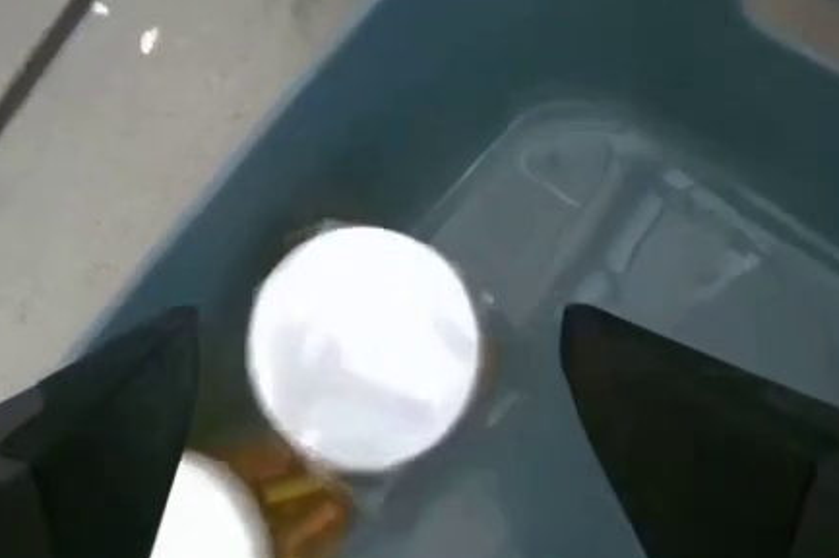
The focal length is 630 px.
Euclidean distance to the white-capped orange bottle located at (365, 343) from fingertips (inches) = 0.2
